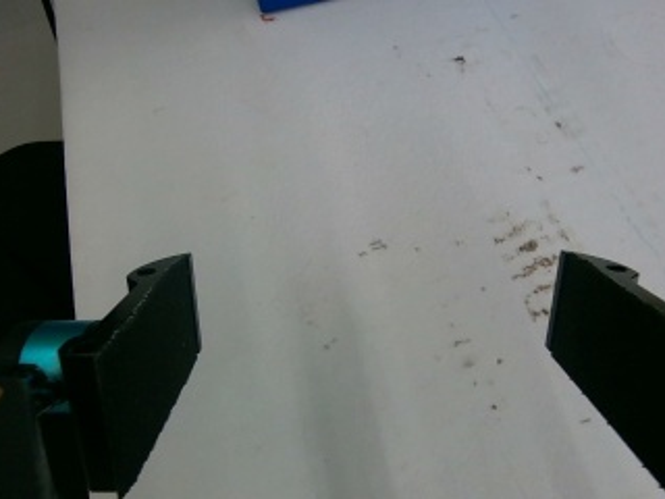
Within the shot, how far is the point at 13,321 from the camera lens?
1.107ft

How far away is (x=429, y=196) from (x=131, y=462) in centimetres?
21.3

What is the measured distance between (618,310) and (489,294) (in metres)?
0.153

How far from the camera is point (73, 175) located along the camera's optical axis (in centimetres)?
26.7

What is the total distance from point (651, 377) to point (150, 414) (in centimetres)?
8.5

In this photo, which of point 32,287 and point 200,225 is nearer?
point 200,225

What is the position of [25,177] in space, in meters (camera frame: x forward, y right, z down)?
(0.385, -0.266, -0.062)

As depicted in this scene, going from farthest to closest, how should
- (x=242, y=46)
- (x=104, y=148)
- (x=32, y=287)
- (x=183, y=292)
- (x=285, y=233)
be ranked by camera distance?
(x=32, y=287), (x=242, y=46), (x=104, y=148), (x=285, y=233), (x=183, y=292)

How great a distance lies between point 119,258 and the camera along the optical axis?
24.4cm

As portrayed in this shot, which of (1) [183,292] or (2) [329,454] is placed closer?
(1) [183,292]

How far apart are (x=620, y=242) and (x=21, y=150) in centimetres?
47.7

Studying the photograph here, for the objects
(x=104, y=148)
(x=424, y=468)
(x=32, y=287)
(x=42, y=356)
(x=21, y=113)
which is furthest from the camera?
(x=21, y=113)

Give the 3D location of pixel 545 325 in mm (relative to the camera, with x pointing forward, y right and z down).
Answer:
(225, 105, 38)

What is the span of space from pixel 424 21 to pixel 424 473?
279mm

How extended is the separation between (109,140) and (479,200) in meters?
0.225

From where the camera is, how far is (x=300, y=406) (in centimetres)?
21.2

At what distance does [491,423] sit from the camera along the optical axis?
0.681ft

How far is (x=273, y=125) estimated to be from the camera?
277mm

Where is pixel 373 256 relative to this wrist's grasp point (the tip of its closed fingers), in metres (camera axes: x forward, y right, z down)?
(0.129, 0.014, -0.002)

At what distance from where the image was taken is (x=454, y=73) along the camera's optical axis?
11.43 inches

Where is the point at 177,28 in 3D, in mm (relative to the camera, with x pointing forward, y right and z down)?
(314, -109, -156)

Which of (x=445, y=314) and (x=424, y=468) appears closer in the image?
(x=424, y=468)

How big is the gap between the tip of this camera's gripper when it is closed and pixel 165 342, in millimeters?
49

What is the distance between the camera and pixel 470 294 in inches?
9.14

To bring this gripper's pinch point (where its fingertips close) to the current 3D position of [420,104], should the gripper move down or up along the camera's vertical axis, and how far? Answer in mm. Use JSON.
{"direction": "up", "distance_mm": 96}

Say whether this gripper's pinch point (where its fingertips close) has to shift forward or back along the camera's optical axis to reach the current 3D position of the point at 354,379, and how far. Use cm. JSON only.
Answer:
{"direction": "forward", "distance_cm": 10.4}

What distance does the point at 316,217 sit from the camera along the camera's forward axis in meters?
0.251
